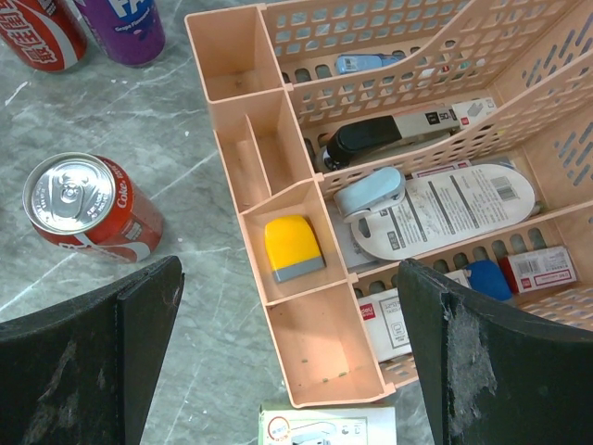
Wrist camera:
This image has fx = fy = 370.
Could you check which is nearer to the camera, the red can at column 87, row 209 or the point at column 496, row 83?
The red can at column 87, row 209.
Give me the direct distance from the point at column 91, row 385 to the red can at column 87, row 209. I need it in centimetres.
17.2 cm.
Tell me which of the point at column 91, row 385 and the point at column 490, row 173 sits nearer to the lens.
The point at column 91, row 385.
